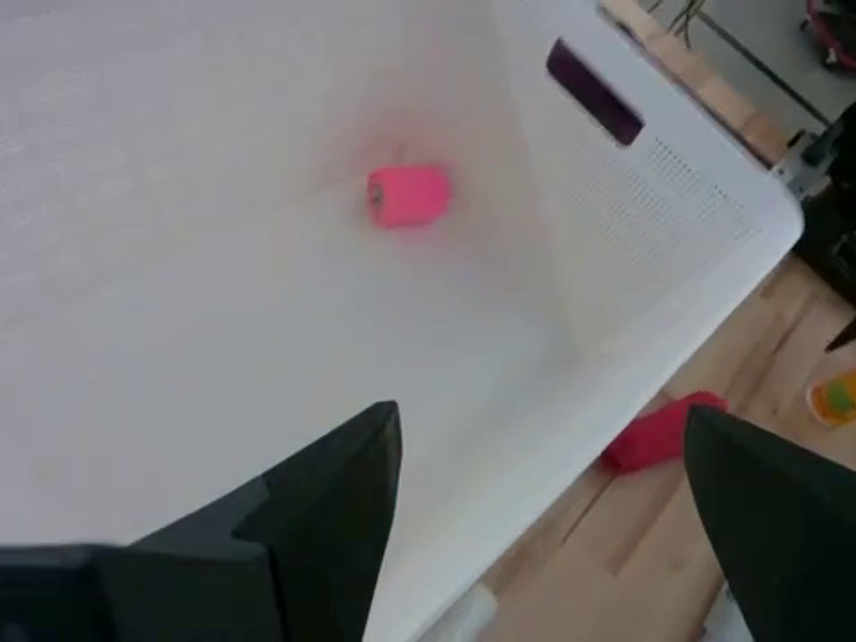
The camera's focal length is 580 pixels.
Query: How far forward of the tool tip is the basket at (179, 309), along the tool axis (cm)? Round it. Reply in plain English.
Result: The remaining forward travel before the fingers are even with the basket at (179, 309) is 30 cm.
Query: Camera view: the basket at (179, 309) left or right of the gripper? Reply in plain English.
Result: To grasp the basket at (179, 309), the jaws have to slide left.
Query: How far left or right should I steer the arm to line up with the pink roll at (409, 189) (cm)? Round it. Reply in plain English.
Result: The left/right displacement of the pink roll at (409, 189) relative to the tool tip is 8 cm left.
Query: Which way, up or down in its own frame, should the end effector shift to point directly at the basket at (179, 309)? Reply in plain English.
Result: For pointing at the basket at (179, 309), the required vertical shift in the gripper frame is down.
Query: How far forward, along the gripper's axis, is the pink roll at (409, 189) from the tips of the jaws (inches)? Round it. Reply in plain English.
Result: The remaining forward travel before the fingers are even with the pink roll at (409, 189) is 15 in.
